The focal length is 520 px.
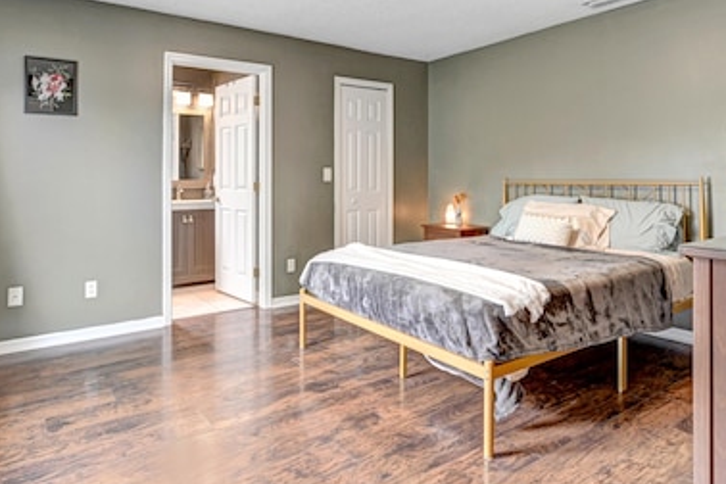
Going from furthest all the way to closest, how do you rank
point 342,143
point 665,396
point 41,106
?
1. point 342,143
2. point 41,106
3. point 665,396

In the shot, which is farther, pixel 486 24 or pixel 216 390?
pixel 486 24

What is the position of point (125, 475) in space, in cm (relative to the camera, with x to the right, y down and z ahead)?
(-94, 90, 212)

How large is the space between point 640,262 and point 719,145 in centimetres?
114

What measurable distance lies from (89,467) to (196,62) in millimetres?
3018

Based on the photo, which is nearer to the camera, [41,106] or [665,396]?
[665,396]

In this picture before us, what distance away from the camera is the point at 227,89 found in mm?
4948

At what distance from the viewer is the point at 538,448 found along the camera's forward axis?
2331 millimetres

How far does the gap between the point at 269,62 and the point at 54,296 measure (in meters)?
2.50

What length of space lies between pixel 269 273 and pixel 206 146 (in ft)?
7.27

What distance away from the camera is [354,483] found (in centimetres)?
207

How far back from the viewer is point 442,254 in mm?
3415

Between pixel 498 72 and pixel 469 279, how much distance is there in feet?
9.81

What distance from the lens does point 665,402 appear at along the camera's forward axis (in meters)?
2.77

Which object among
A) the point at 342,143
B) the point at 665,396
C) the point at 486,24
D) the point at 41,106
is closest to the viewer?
the point at 665,396

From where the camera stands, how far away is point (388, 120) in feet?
17.5

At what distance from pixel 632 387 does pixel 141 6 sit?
4132 mm

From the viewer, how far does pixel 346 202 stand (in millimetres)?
5097

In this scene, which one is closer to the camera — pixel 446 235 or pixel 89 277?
pixel 89 277

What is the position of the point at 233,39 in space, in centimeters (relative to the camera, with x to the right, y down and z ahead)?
(-110, -172, 420)

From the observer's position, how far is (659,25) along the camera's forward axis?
3624 mm

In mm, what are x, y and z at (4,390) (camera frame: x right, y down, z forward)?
(-1963, 796, 2905)

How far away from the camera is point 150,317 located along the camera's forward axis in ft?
13.2
